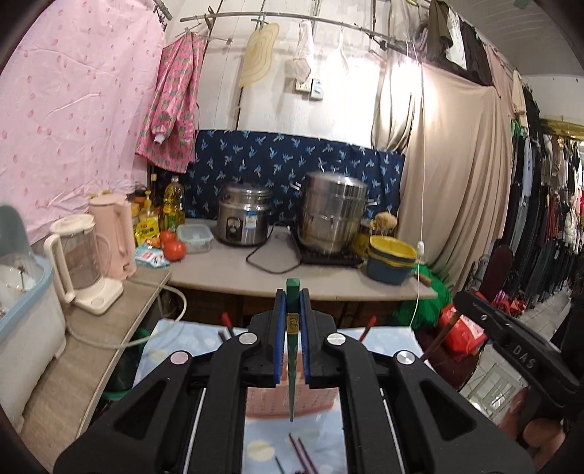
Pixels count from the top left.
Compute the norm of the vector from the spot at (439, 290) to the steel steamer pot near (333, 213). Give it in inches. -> roughly 30.1 inches
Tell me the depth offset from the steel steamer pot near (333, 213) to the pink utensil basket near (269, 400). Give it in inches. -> roughly -22.0 inches
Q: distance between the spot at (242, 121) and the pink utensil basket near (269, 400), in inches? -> roughly 49.7 inches
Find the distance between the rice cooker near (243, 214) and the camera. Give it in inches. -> roughly 35.9 inches
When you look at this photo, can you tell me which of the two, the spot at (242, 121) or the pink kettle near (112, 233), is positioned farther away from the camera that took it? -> the spot at (242, 121)
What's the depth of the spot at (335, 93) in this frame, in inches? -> roughly 44.1 inches
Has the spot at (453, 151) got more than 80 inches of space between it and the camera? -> no
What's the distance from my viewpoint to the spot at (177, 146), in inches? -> roughly 37.5 inches
